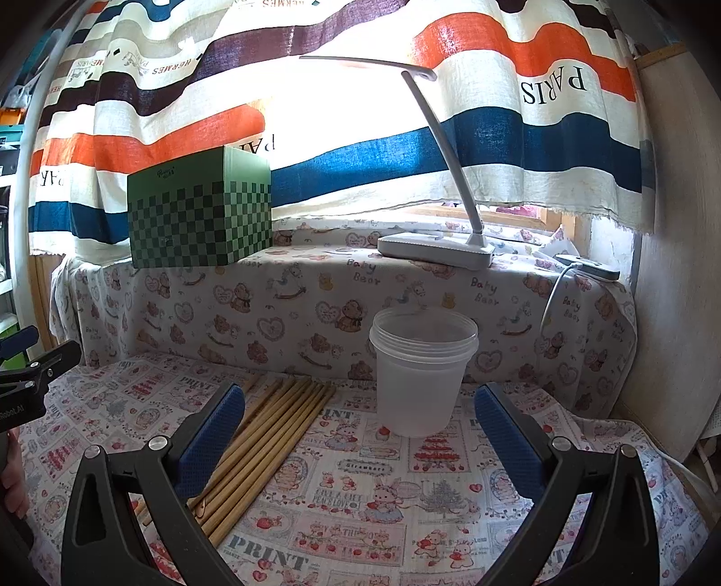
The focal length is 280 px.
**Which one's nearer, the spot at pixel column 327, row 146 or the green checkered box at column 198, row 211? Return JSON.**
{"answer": "green checkered box at column 198, row 211"}

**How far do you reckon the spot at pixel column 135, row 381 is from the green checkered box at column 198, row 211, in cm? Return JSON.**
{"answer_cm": 24.4}

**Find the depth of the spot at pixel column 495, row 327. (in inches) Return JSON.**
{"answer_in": 11.4}

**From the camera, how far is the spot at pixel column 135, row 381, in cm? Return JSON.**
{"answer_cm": 27.4}

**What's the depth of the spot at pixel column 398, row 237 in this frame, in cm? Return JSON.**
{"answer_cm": 31.4}

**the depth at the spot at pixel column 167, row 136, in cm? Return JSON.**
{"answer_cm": 28.8}

